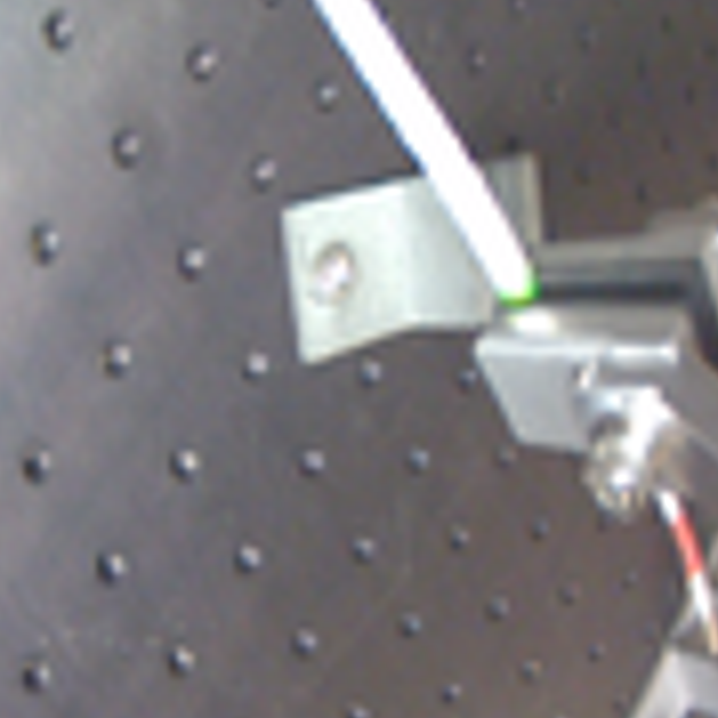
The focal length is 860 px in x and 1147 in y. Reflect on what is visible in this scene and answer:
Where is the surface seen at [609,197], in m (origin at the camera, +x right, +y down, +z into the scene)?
(0.085, -0.041, 0.282)

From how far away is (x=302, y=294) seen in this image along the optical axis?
0.208 metres

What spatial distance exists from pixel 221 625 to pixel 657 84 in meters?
0.214

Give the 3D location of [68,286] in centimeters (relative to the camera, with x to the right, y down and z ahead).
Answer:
(-6.2, -1.2, 17.5)

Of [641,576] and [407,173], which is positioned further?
[641,576]

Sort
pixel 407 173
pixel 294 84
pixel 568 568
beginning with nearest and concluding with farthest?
1. pixel 294 84
2. pixel 407 173
3. pixel 568 568

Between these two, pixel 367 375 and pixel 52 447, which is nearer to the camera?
pixel 52 447

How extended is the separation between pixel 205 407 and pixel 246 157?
45 millimetres

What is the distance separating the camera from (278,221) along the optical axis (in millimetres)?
206

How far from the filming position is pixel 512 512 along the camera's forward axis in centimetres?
25.6

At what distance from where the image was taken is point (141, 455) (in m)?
0.186

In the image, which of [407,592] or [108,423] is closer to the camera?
[108,423]

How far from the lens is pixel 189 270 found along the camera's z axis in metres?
0.193

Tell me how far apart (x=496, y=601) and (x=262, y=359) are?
3.96 inches

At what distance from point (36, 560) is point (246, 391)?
58 mm

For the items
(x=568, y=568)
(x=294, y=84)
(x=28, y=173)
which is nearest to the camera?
(x=28, y=173)

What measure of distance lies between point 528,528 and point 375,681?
0.065m

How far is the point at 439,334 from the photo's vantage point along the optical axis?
0.778 ft

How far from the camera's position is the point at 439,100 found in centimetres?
23.6

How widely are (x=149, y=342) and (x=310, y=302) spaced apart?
0.042m

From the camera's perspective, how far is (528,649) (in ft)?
0.862

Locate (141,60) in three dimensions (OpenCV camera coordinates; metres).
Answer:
(-0.049, -0.050, 0.183)

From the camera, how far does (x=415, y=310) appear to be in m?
0.225
